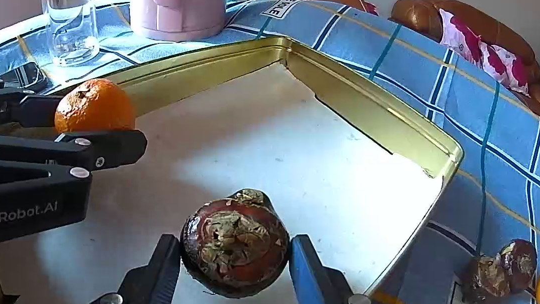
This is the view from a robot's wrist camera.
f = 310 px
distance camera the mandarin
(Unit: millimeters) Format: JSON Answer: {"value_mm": 141}
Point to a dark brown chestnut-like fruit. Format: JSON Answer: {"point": [234, 242]}
